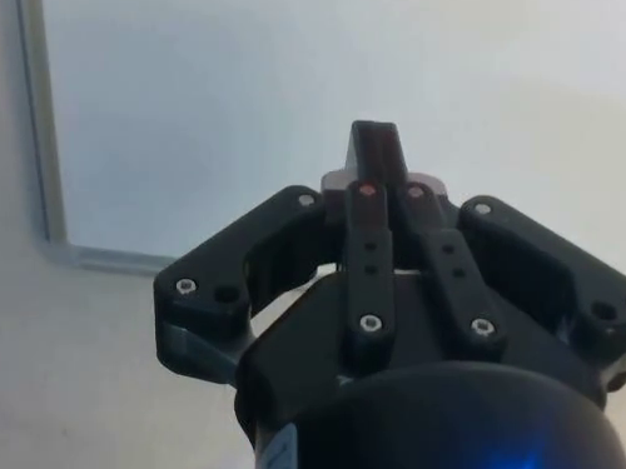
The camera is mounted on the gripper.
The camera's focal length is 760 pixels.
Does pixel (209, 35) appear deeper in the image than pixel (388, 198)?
Yes

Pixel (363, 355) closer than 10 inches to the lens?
Yes

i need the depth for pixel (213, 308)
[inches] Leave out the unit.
5.8

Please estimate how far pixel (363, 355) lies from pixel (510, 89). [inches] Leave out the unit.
10.4

